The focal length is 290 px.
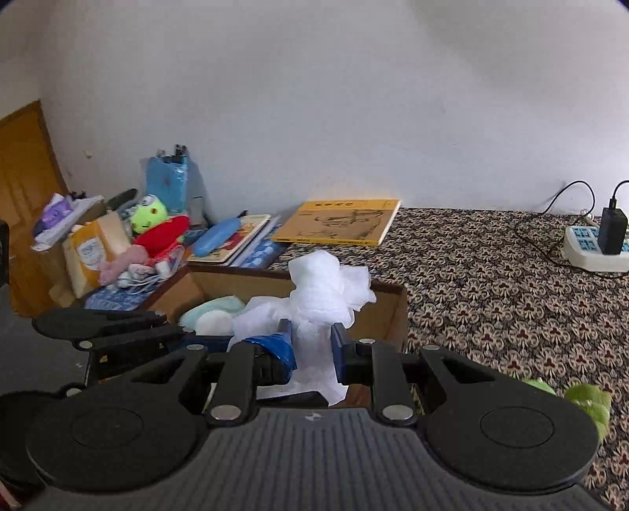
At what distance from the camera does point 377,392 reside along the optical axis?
62 mm

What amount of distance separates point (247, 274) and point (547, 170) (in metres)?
0.601

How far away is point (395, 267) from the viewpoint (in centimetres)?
47.7

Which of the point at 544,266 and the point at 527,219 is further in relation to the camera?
the point at 527,219

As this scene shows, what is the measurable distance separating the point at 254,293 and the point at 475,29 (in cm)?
60.7

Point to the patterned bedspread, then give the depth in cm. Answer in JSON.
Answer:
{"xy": [491, 299], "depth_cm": 35.5}

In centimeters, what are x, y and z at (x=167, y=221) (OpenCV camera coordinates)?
(-43.6, -10.1, 79.4)

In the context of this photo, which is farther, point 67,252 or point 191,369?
point 67,252

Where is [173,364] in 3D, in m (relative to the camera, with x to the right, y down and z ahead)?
(-0.042, 0.033, 0.076)

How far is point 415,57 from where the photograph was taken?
0.457 meters

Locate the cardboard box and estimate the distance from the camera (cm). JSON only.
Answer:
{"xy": [387, 311], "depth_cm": 28.5}

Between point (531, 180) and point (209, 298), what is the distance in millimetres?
656

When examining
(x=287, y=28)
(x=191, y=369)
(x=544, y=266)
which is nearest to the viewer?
(x=191, y=369)

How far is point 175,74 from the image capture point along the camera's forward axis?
28.56 inches

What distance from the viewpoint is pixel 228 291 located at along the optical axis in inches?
15.90

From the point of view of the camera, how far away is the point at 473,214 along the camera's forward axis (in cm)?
55.2

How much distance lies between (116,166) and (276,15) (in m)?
1.119

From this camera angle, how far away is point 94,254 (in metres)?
0.705

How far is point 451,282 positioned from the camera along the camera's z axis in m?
0.407
